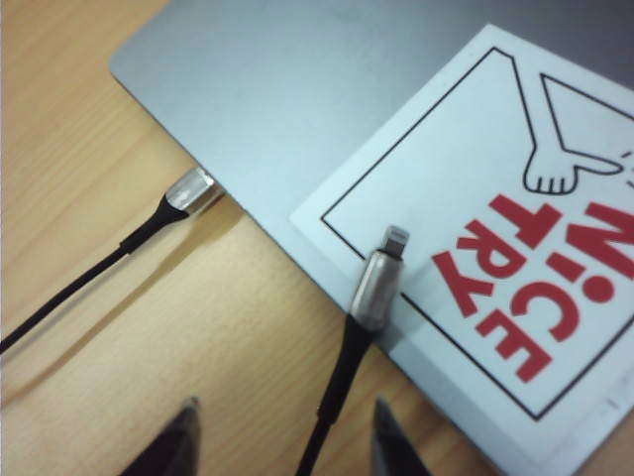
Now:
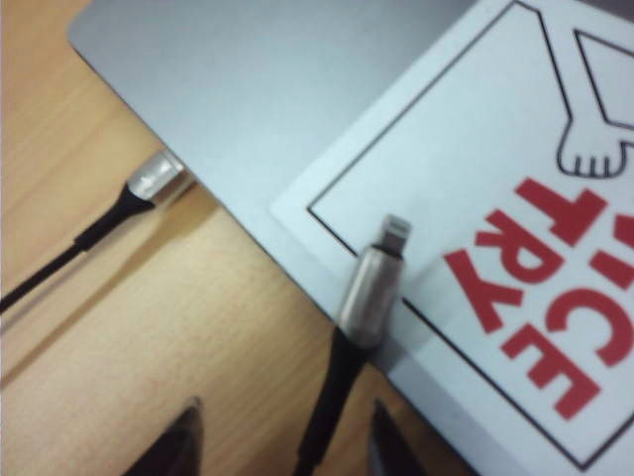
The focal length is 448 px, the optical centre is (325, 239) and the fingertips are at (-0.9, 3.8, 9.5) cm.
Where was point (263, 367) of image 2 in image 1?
[282, 350]
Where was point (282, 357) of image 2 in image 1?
[299, 341]
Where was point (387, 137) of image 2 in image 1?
[387, 160]
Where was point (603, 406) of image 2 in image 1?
[553, 371]
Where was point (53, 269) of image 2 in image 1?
[102, 269]
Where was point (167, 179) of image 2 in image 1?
[200, 192]
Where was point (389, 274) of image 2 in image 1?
[391, 272]
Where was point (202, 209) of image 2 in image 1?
[229, 217]
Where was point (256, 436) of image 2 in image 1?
[276, 407]
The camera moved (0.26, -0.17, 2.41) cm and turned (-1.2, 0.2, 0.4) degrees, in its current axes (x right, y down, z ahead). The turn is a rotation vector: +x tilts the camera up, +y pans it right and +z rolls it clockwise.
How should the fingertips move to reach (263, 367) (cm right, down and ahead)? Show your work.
In image 1: (282, 350)
Lens distortion: small
Corrected for the turn = (282, 350) rotated by (1.2, -0.2, -0.4) degrees = (281, 340)
Shift in y = 340 - 367 = -27 px
Pixels from centre = 340 - 239 = 101 px
Depth = (focal length * move down - pixels from centre * move ahead) / shift = (448 * (-0.17) - 101 * 2.41) / (-27) = (-76.16 - 243.41) / (-27) = -319.57 / (-27) = 11.8 cm
Right of the camera = (x - centre x) * depth / focal length = (263 - 325) * 11.8 / 448 = -1.6 cm
Down from the camera = (y - centre y) * depth / focal length = (367 - 239) * 11.8 / 448 = 3.4 cm
Offset = (right, down, depth) - fingertips = (-1.6, 3.4, 11.8) - (-0.9, 3.8, 9.5) = (-0.7, -0.4, 2.3) cm
Between the fingers? no
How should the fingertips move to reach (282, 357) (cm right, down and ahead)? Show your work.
In image 1: (299, 341)
Lens distortion: small
Corrected for the turn = (299, 341) rotated by (1.2, -0.2, -0.4) degrees = (298, 331)
Shift in y = 331 - 357 = -26 px
Pixels from centre = 331 - 239 = 92 px
Depth = (focal length * move down - pixels from centre * move ahead) / shift = (448 * (-0.17) - 92 * 2.41) / (-26) = (-76.16 - 221.72) / (-26) = -297.88 / (-26) = 11.5 cm
Right of the camera = (x - centre x) * depth / focal length = (282 - 325) * 11.5 / 448 = -1.1 cm
Down from the camera = (y - centre y) * depth / focal length = (357 - 239) * 11.5 / 448 = 3.0 cm
Offset = (right, down, depth) - fingertips = (-1.1, 3.0, 11.5) - (-0.9, 3.8, 9.5) = (-0.2, -0.8, 2.0) cm
Between the fingers? no
